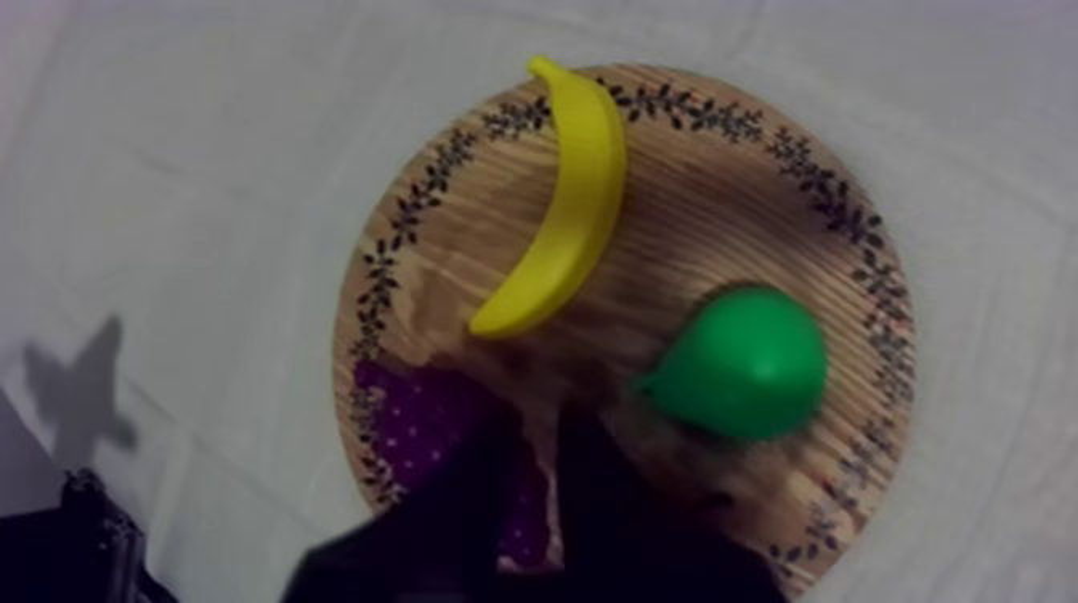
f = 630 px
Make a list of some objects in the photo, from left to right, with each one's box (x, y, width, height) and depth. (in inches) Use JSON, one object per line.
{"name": "round wooden plate", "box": [334, 66, 580, 529], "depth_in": 11.8}
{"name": "purple toy grapes", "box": [355, 361, 195, 207], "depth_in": 11.3}
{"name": "yellow toy banana", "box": [470, 56, 157, 282], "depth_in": 11.2}
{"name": "green toy pear", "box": [640, 285, 186, 156], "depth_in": 9.6}

